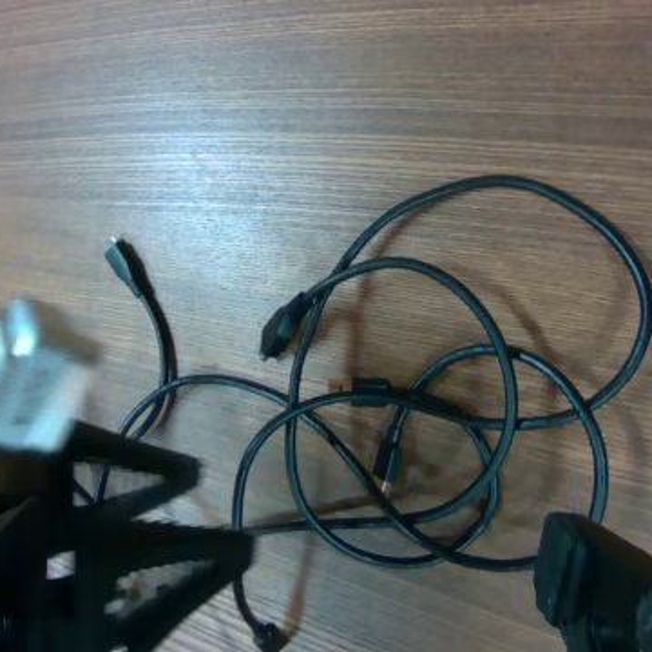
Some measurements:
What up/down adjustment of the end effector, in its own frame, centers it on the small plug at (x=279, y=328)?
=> down by 0.07 m
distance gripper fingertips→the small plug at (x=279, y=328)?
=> 0.23 m
